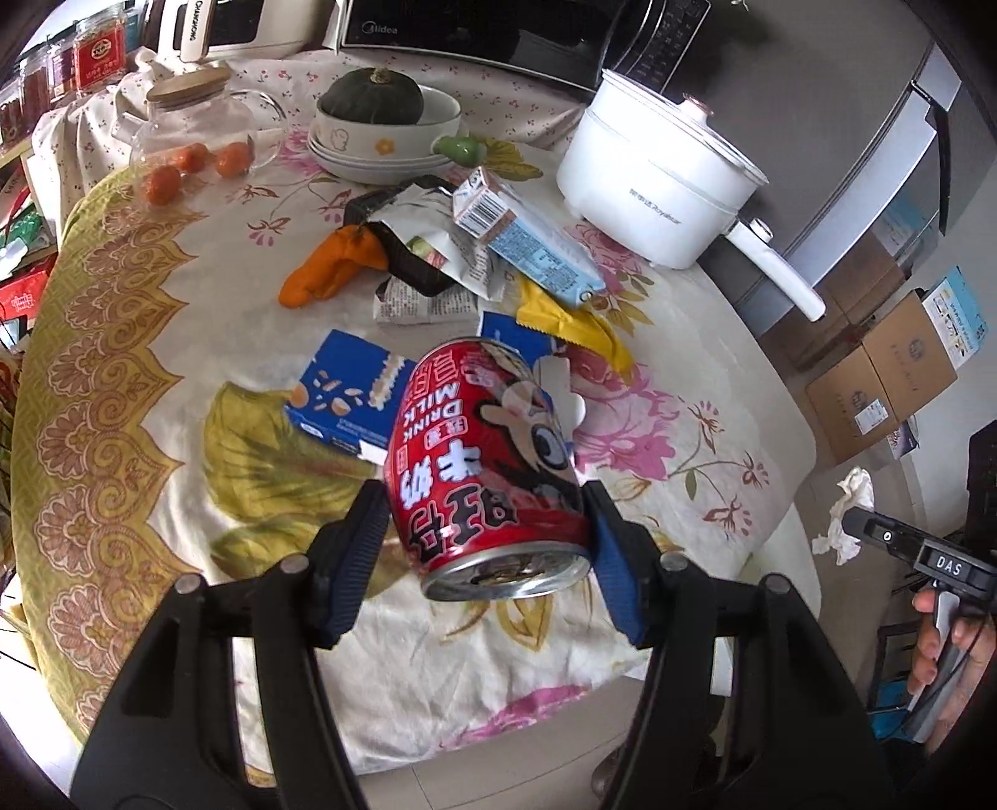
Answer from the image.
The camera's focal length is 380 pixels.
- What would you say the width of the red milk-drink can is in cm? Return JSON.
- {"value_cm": 5.4}
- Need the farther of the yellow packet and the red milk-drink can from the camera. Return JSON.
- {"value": "yellow packet"}
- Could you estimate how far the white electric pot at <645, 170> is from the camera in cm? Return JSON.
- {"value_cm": 31.0}
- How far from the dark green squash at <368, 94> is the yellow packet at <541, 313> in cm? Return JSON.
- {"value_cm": 25.7}
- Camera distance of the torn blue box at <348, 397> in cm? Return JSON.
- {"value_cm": 19.2}
